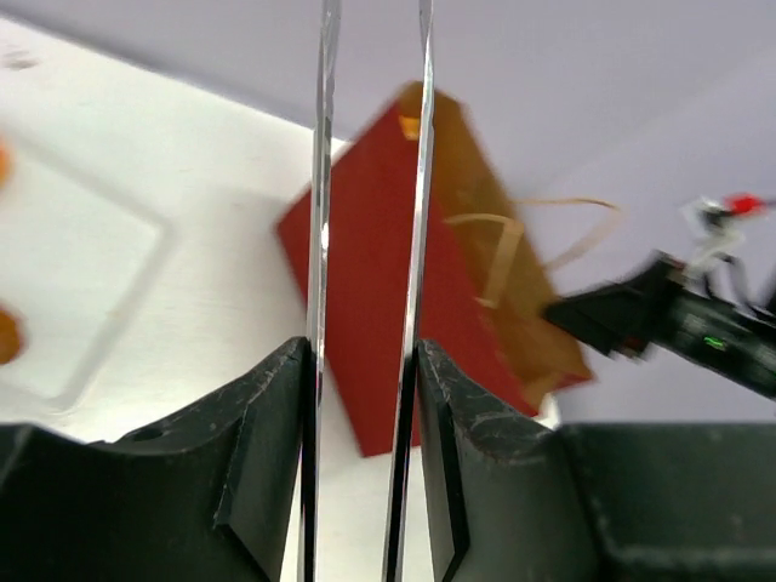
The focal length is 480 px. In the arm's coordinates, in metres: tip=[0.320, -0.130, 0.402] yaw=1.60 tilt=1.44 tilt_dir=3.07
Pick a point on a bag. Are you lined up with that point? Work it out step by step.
Bag: at (364, 279)
Where the gripper would land, going straight down: (102, 483)
Gap right in the image: about 0.167 m
Gap up in the image: about 0.200 m
Image right, in the arm's axes = (cos(yaw), sin(yaw)) = (cos(1.60), sin(1.60)) = (-0.029, 1.000)
Image up, in the arm's axes = (-sin(yaw), cos(yaw)) = (-1.000, -0.029)
Move = gap right * image right + gap up * image up = 0.167 * (-0.029, 1.000) + 0.200 * (-1.000, -0.029) = (-0.205, 0.161) m
Target = tip + move = (0.320, -0.130) + (-0.205, 0.161) = (0.115, 0.031) m
Distance to move = sqrt((-0.205)^2 + 0.161^2) = 0.261 m
Lined up (within 0.02 m)? 0.261 >= 0.02, so no
